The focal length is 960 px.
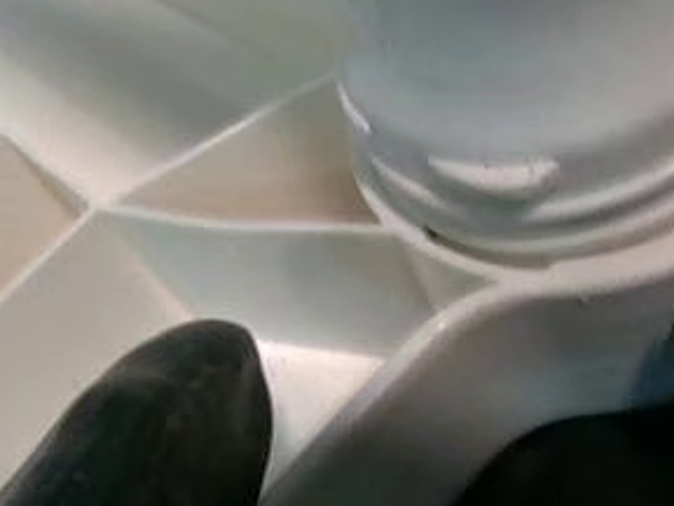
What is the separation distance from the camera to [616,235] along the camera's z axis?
3.44 inches

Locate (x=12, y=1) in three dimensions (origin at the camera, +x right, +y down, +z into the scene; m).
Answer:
(-0.071, -0.055, 0.212)

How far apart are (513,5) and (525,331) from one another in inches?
1.28

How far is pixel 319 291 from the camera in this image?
0.12m

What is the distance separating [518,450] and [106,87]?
0.11 metres

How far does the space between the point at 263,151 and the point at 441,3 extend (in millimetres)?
47

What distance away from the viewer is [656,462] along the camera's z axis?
0.325 feet

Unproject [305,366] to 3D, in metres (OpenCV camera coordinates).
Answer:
(-0.004, 0.014, 0.122)

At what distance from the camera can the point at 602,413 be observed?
0.11 metres

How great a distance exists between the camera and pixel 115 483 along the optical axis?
0.07 metres

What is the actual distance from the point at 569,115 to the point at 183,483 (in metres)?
0.04

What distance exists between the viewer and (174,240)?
0.12m

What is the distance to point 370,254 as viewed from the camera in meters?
0.11

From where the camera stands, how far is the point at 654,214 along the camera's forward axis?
8.7 centimetres

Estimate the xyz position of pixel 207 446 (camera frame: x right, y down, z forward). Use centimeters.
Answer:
(-1.1, 1.6, 8.0)

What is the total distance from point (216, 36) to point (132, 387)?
10.8cm

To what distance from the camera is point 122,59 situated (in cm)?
18.5
